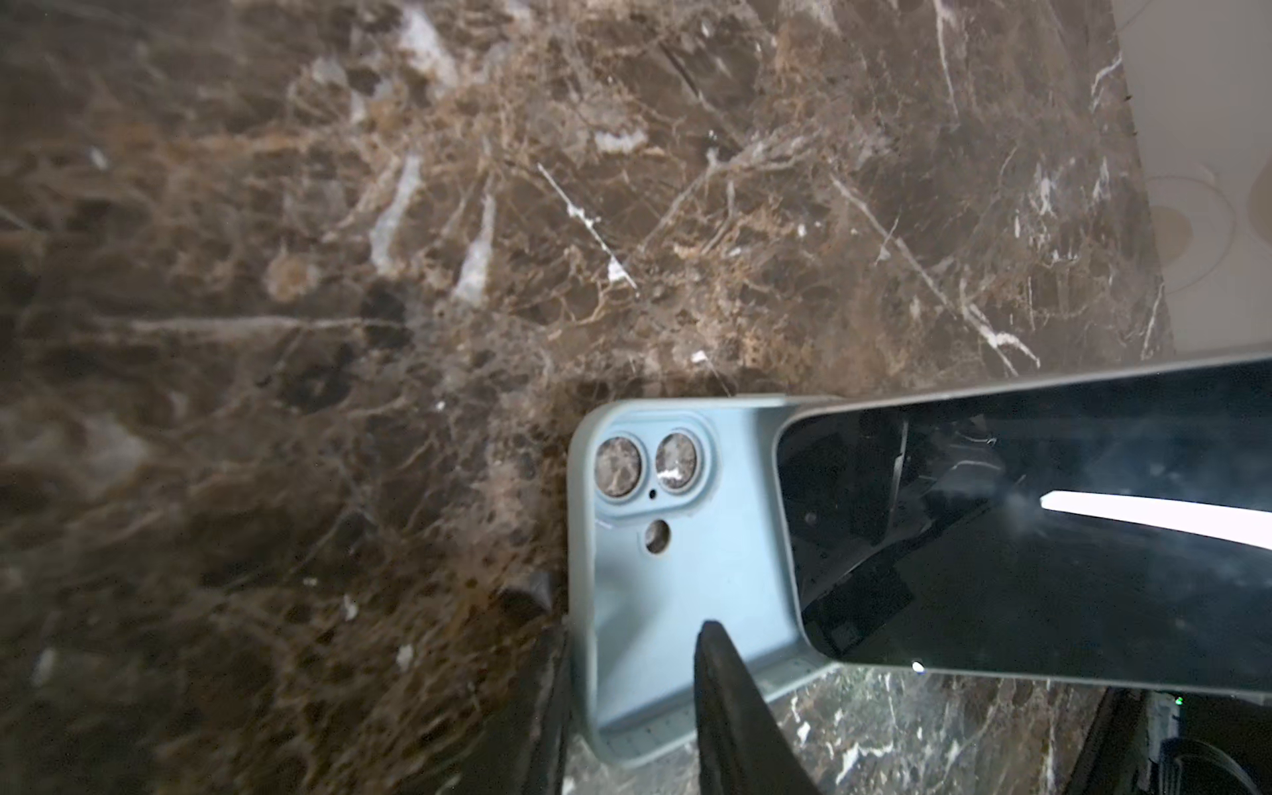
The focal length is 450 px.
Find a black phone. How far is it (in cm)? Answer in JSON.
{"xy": [1040, 531], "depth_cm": 9.9}
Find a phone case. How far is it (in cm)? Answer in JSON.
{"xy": [642, 597], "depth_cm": 10.6}
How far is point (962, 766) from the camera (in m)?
0.177
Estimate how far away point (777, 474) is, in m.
0.123
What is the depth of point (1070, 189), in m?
0.272
